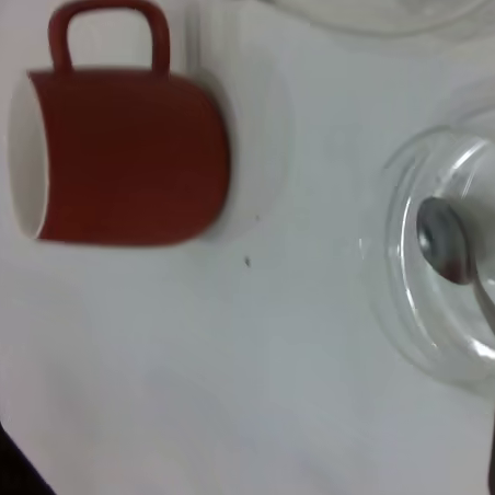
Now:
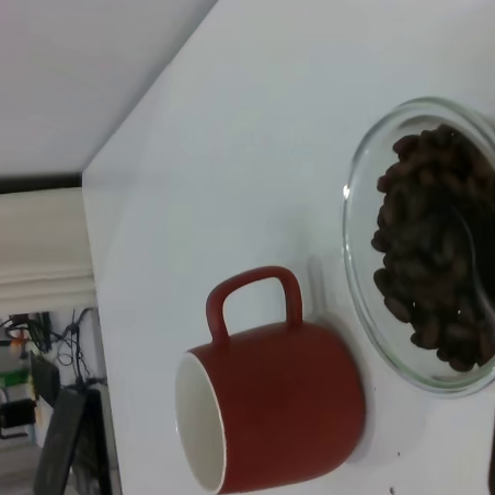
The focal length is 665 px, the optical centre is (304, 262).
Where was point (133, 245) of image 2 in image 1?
[12, 39]
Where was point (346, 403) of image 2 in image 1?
[205, 161]
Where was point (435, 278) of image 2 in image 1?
out of view
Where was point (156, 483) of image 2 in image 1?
[24, 309]
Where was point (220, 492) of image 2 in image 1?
[40, 237]
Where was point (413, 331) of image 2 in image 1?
out of view
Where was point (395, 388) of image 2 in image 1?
[261, 144]
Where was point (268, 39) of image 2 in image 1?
out of view
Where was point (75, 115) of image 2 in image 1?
out of view
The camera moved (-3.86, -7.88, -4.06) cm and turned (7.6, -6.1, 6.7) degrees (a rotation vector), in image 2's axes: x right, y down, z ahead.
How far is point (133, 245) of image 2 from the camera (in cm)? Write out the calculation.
In image 1: (12, 39)
Lens distortion: small
Without the rotation = (12, 39) rotated by (-7.6, 6.1, -6.7) degrees = (83, 169)
Shift in y = 169 - 245 = -76 px
Pixels from centre = 169 - 262 = -93 px
Depth = (focal length * move down - pixels from centre * move ahead) / shift = (665 * (-7.88) - (-93) * (-4.06)) / (-76) = (-5240.2 - 377.58) / (-76) = -5617.78 / (-76) = 73.9 cm
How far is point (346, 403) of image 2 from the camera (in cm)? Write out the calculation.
In image 1: (205, 161)
Lens distortion: small
Without the rotation = (205, 161) rotated by (-7.6, 6.1, -6.7) degrees = (271, 258)
Shift in y = 258 - 403 = -145 px
Pixels from centre = 258 - 262 = -4 px
Depth = (focal length * move down - pixels from centre * move ahead) / shift = (665 * (-7.88) - (-4) * (-4.06)) / (-145) = (-5240.2 - 16.24) / (-145) = -5256.44 / (-145) = 36.3 cm
